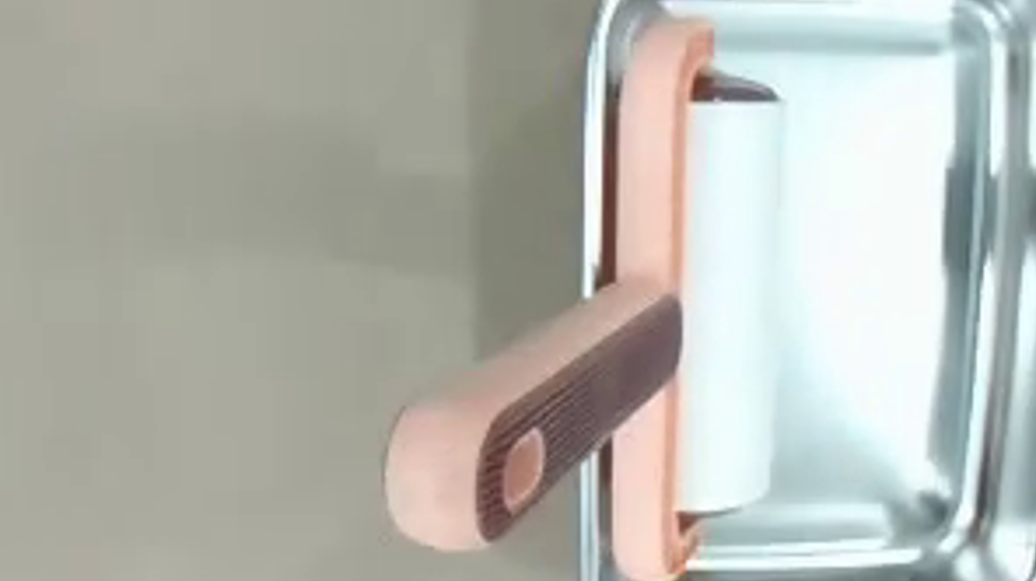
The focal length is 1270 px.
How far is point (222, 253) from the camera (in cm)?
33.1
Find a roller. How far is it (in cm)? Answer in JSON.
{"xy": [659, 369], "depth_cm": 26.3}
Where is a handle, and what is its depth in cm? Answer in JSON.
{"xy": [481, 449], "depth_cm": 17.8}
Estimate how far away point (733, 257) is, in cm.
29.0
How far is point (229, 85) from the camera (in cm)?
32.2
